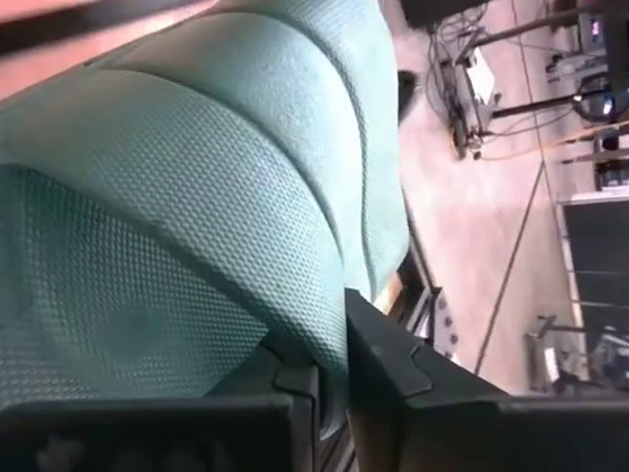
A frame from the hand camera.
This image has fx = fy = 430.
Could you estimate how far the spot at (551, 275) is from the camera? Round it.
Around 4.4 meters
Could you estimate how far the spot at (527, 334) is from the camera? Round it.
Around 3.7 meters
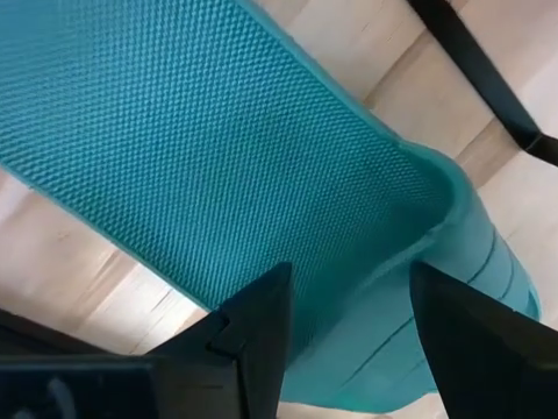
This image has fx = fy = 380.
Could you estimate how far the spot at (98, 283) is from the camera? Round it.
Around 0.2 meters
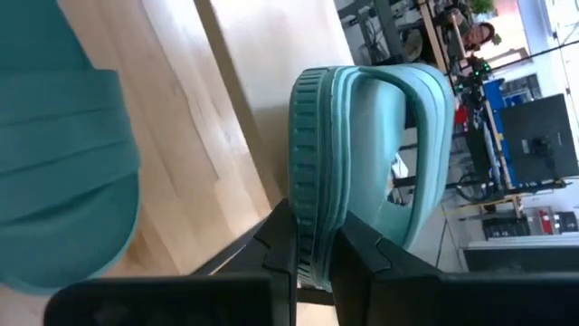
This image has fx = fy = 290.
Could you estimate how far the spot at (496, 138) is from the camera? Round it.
Around 2.5 meters
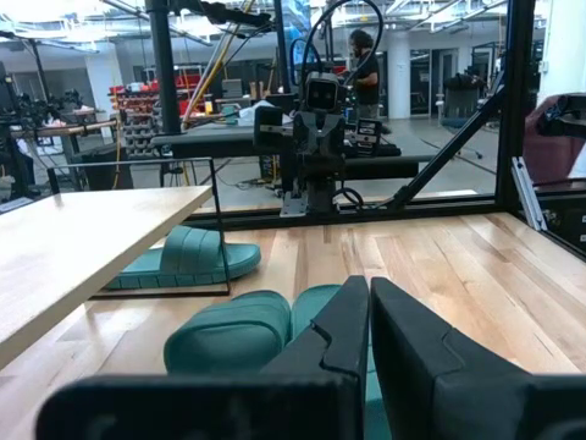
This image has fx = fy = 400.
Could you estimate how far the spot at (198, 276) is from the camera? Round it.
Around 0.5 meters
